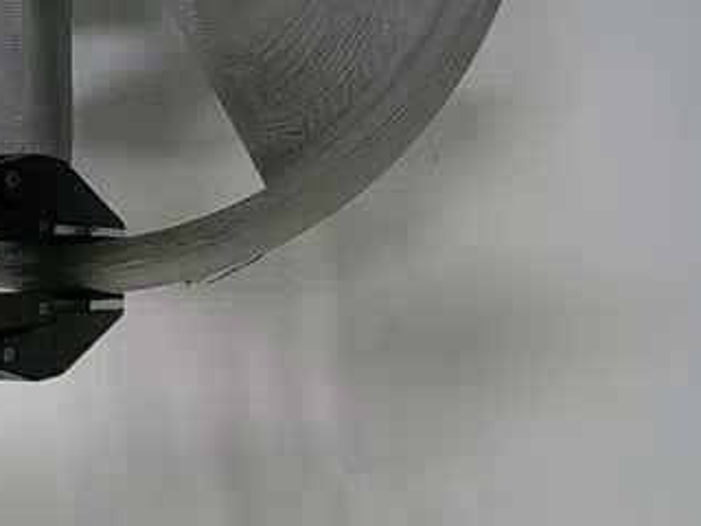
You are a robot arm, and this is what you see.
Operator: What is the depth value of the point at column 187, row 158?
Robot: 23.8 cm.
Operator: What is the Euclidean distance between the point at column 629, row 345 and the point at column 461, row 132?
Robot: 16.9 cm.
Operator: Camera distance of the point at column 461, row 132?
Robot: 27.3 cm.
